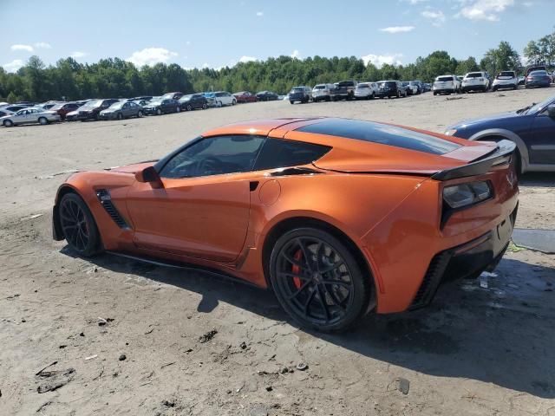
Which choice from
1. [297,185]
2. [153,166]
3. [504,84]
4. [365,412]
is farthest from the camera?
[504,84]

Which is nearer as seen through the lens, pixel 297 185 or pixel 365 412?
pixel 365 412

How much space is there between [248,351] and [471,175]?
1.80 metres

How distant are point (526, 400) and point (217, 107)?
48.1 m

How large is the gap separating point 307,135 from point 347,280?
109 centimetres

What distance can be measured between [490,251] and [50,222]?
5.77 metres

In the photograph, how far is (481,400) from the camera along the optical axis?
243 cm

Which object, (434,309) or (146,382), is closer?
(146,382)

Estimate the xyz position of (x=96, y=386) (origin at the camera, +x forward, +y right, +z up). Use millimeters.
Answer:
(2787, -1083, -1067)

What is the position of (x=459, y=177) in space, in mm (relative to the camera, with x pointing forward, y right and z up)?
(2764, 1079, 183)

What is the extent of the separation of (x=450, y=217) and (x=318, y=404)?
4.22 ft

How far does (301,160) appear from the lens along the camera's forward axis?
3295mm

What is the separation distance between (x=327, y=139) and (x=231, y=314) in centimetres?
150

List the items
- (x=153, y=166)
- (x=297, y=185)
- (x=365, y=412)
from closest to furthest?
(x=365, y=412) → (x=297, y=185) → (x=153, y=166)

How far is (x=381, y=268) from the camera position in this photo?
9.18ft

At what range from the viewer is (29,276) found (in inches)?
180

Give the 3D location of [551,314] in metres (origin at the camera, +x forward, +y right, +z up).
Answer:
(3.22, 1.89, -0.73)

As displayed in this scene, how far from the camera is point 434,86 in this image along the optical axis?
40.4m

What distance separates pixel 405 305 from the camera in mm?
2822

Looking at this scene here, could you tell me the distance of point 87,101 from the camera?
40969 mm

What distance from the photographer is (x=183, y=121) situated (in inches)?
1070

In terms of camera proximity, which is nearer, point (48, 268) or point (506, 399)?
point (506, 399)

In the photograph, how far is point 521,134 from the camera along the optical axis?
22.0 ft
